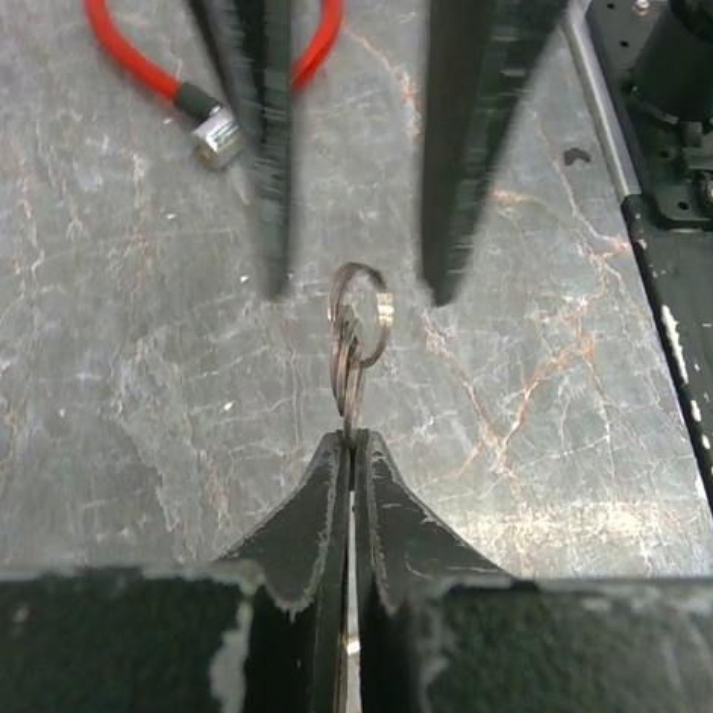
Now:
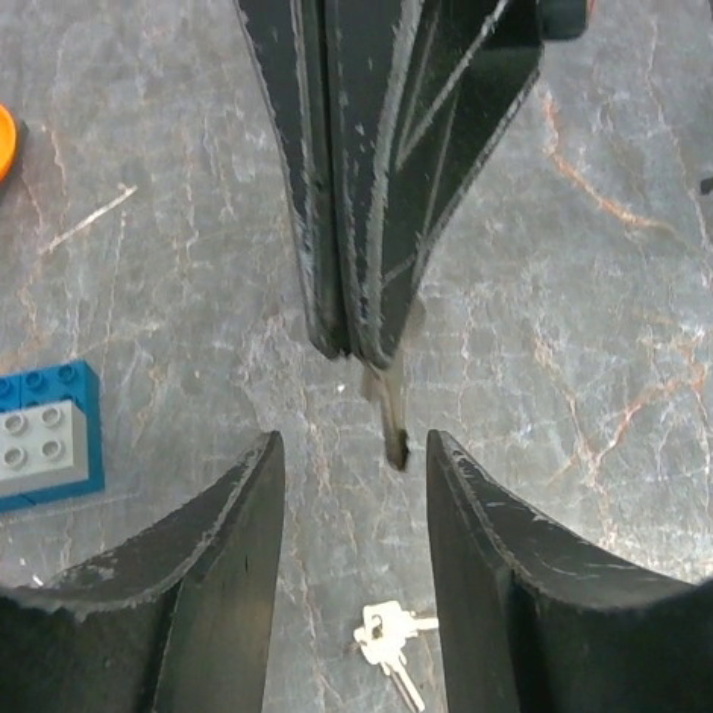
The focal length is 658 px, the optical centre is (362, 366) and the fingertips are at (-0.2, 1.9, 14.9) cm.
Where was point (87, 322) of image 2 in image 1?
out of view
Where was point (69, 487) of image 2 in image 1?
out of view
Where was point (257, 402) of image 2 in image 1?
[135, 435]
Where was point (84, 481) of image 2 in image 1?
out of view
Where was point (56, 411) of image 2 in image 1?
out of view
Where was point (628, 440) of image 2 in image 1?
[531, 419]
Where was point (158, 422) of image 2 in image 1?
[22, 474]
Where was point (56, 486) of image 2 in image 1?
out of view
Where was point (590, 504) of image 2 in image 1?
[503, 490]
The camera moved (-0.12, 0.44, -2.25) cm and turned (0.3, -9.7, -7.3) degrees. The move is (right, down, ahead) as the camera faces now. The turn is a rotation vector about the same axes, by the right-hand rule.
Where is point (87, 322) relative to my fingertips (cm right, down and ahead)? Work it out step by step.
Same point in image 1: out of view, so can't triangulate
Depth ~ 35.8 cm
Right of the camera = (x - centre x) * depth / focal length = (87 - 362) * 35.8 / 658 = -15.0 cm
Down from the camera = (y - centre y) * depth / focal length = (322 - 366) * 35.8 / 658 = -2.4 cm
From the fingertips = (right, down, depth) - fingertips = (-15.0, -2.4, 35.8) - (-0.2, 1.9, 14.9) = (-14.8, -4.3, 20.9) cm
Between the fingers? no
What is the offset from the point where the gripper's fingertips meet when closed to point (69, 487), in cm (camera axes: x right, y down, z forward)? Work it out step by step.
Same point in image 1: out of view, so can't triangulate
Depth ~ 30.1 cm
Right of the camera = (x - centre x) * depth / focal length = (69 - 362) * 30.1 / 658 = -13.4 cm
Down from the camera = (y - centre y) * depth / focal length = (487 - 366) * 30.1 / 658 = 5.5 cm
From the fingertips = (right, down, depth) - fingertips = (-13.4, 5.5, 30.1) - (-0.2, 1.9, 14.9) = (-13.2, 3.6, 15.2) cm
Between the fingers? no
